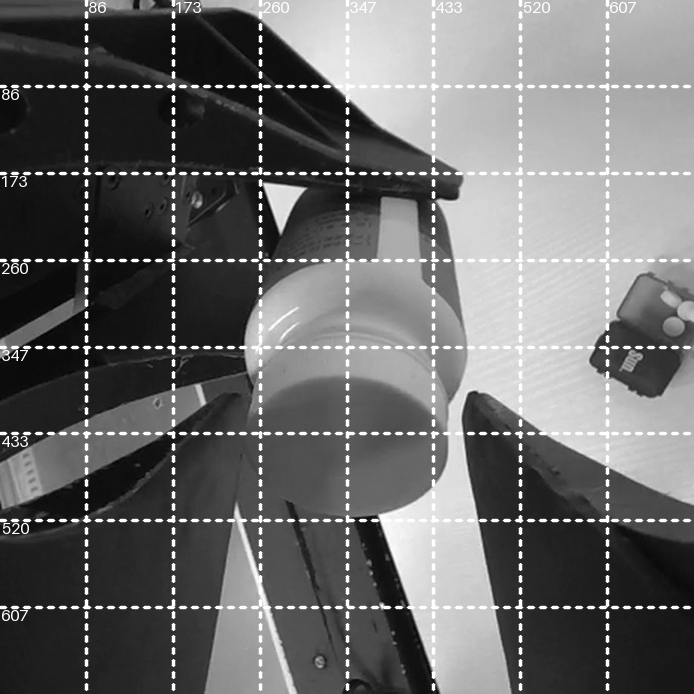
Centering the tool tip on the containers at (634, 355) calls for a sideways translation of 14 centimeters right.
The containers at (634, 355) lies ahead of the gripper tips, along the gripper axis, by 10 centimeters.
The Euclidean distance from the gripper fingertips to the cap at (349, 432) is 4 centimeters.
